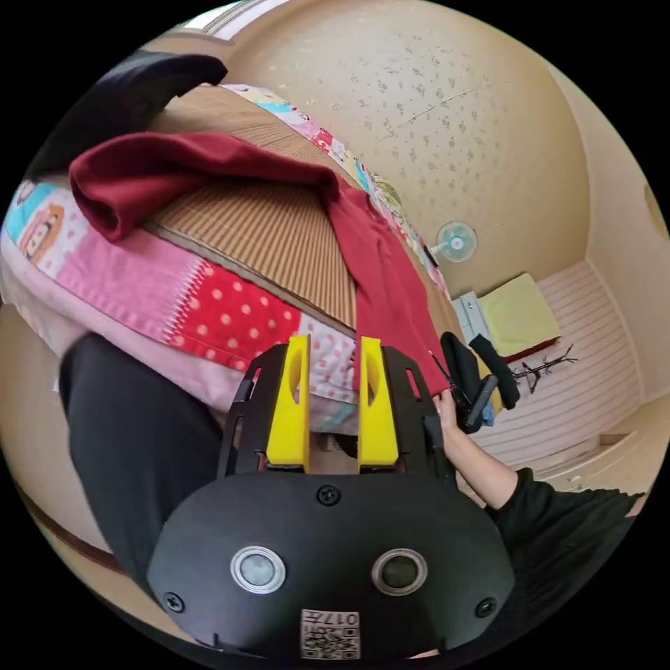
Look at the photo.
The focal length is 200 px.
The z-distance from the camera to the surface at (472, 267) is 211.2 centimeters.
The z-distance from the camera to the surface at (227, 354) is 17.3 centimeters.
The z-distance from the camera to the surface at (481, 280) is 228.5 centimeters.
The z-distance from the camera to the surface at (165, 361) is 12.9 centimeters.
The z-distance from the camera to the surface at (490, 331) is 211.2 centimeters.
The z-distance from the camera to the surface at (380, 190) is 120.3 centimeters.
